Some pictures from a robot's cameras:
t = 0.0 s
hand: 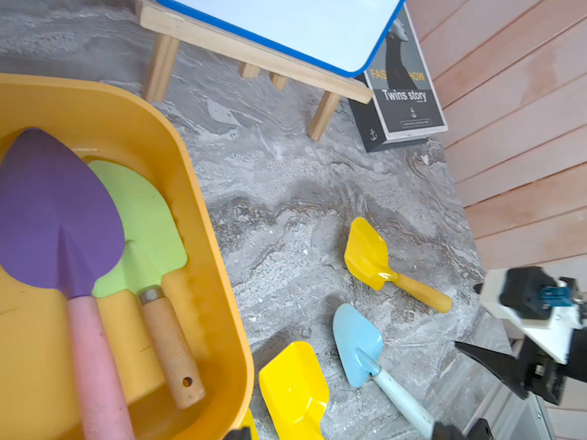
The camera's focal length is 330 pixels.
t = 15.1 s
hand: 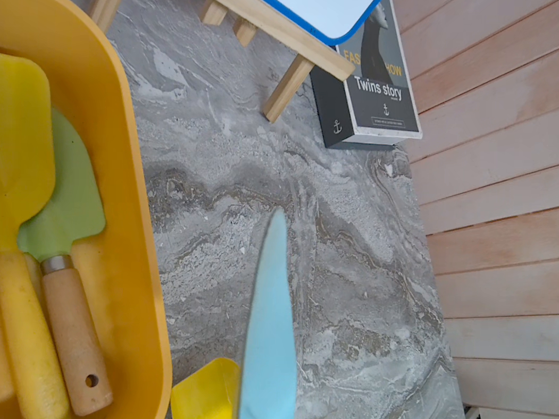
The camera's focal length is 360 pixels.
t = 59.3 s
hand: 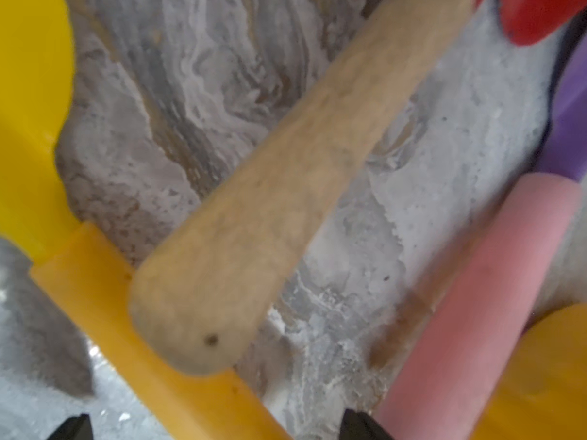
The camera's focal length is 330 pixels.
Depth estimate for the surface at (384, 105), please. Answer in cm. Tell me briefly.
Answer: Depth: 6.7 cm.
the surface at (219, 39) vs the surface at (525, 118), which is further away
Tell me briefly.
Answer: I think the surface at (525, 118).
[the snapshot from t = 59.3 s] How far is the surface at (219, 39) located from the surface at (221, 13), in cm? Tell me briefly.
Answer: roughly 0.5 cm
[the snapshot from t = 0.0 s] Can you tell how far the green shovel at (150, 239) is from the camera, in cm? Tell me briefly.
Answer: Close to 28.1 cm.
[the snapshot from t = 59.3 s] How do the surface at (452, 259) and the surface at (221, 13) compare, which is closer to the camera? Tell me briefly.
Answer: The surface at (221, 13) is closer to the camera.
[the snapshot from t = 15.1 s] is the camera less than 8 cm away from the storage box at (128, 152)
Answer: no
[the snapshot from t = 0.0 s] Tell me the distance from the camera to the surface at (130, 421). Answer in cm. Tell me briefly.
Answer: 22.7 cm from the camera.
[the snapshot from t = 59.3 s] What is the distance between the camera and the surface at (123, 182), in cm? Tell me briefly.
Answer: 7.2 cm or so.
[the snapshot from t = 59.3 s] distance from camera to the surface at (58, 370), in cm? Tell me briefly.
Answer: Maybe 7.9 cm.
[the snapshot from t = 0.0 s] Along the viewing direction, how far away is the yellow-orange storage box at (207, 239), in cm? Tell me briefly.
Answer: Around 25.3 cm.
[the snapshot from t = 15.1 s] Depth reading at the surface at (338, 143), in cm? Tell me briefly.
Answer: Close to 44.4 cm.
